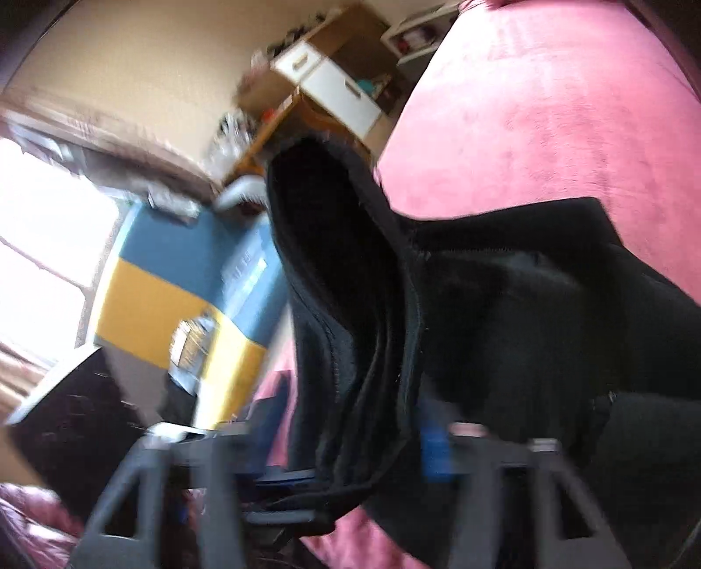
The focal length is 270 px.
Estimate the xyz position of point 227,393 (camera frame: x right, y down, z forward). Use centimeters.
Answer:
(-33.4, 24.9, 66.8)

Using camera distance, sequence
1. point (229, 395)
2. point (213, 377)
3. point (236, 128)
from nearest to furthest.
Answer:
point (229, 395)
point (213, 377)
point (236, 128)

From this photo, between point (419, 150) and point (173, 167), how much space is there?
1.115 m

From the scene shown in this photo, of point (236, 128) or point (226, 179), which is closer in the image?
point (226, 179)

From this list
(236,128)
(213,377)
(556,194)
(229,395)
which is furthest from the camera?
(236,128)

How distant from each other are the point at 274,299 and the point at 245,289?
19.5 centimetres

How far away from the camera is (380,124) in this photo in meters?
1.291

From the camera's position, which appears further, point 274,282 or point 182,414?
point 182,414

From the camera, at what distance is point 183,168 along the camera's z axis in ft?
2.954

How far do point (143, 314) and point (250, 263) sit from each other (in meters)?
0.694

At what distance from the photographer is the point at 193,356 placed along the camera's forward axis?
2.966ft

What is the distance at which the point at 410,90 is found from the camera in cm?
136.3

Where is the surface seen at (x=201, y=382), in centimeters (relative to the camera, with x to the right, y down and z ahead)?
(-55.6, 29.7, 88.6)

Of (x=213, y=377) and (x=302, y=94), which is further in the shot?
(x=302, y=94)

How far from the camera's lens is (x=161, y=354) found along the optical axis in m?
1.107

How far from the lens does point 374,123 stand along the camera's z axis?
49.82 inches

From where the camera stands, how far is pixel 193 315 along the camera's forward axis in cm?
115.9

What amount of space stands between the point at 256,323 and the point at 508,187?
2.094ft

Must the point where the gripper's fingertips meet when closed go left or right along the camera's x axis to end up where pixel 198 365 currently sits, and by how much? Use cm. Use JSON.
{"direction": "left", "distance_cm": 57.9}

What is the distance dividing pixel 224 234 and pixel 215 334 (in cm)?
49.9

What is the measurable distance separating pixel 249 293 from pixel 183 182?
71.8 cm

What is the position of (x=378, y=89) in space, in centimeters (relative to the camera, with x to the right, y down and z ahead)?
(19.0, -135.8, 130.7)

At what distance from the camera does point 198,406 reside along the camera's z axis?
2.707ft

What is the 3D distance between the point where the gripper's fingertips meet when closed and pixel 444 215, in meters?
0.167

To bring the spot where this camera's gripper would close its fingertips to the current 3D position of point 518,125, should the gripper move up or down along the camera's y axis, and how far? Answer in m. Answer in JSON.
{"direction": "up", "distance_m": 0.215}

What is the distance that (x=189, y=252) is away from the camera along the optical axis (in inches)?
42.61

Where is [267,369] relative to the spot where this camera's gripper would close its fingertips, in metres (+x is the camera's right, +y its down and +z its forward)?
(-0.225, 0.143, 0.579)
